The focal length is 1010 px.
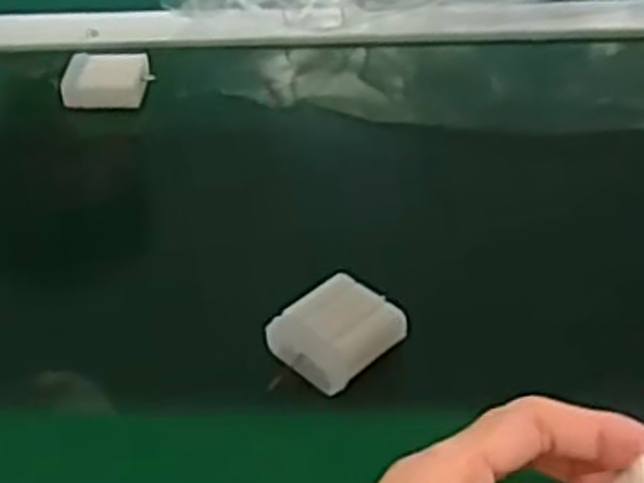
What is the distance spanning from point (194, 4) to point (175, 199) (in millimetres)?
548

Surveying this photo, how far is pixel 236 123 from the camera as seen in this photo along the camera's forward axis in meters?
1.098

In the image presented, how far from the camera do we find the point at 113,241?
1.187m

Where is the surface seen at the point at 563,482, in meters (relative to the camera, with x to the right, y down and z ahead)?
(0.079, 0.079, 0.340)

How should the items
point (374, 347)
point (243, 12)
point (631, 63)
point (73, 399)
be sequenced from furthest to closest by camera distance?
point (73, 399), point (631, 63), point (243, 12), point (374, 347)

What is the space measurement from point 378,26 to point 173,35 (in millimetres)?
137

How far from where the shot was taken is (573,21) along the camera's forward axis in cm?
67.9

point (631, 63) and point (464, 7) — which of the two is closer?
point (464, 7)

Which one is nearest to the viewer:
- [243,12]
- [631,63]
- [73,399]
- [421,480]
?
[421,480]

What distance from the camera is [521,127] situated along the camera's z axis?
78.0 cm

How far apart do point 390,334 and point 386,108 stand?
345mm

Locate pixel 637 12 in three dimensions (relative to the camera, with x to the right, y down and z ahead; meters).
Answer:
(0.205, -0.149, 0.675)

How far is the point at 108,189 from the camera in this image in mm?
1157

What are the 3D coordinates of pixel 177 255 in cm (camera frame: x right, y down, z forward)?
(-17.4, 1.7, 120.8)

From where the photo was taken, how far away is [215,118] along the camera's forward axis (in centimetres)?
106.1

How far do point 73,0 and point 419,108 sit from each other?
35.7 cm

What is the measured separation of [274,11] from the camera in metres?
0.661

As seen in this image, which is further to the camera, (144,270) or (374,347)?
(144,270)

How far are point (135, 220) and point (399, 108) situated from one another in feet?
1.678

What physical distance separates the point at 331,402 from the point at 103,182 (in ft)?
2.565

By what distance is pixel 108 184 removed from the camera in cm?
115.6

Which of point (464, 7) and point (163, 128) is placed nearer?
point (464, 7)

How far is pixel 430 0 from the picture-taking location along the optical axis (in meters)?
0.664
